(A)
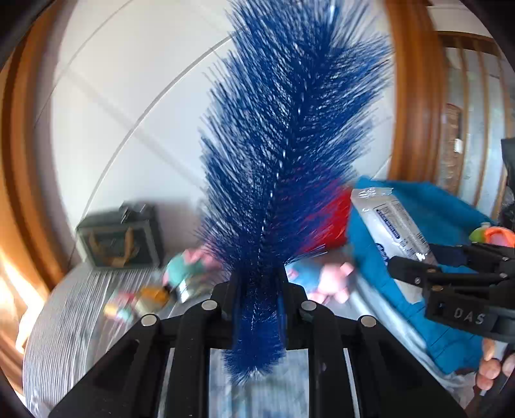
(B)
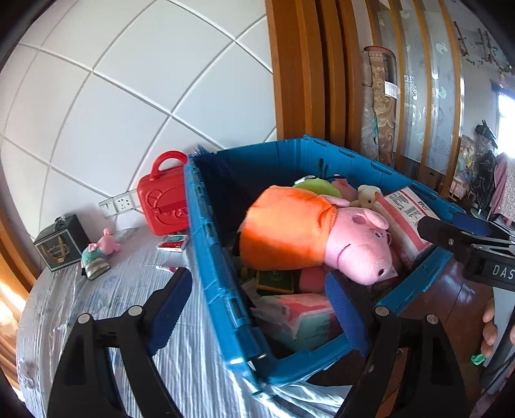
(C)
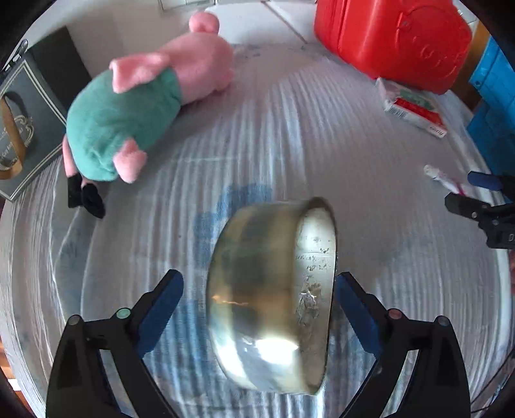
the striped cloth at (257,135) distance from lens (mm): 163
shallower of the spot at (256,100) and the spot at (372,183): spot at (372,183)
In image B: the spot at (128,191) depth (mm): 701
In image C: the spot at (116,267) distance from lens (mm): 123
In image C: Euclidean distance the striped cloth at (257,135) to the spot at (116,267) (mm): 162
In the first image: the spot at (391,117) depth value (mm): 704
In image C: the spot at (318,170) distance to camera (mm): 150
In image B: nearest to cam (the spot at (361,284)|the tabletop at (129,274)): spot at (361,284)
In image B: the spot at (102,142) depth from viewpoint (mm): 559
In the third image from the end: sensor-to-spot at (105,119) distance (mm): 417
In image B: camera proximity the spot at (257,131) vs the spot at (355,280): spot at (355,280)
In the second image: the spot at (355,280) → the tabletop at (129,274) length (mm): 671
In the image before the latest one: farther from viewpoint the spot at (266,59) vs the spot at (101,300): spot at (266,59)
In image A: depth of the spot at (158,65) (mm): 403
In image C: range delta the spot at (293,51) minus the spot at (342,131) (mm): 67
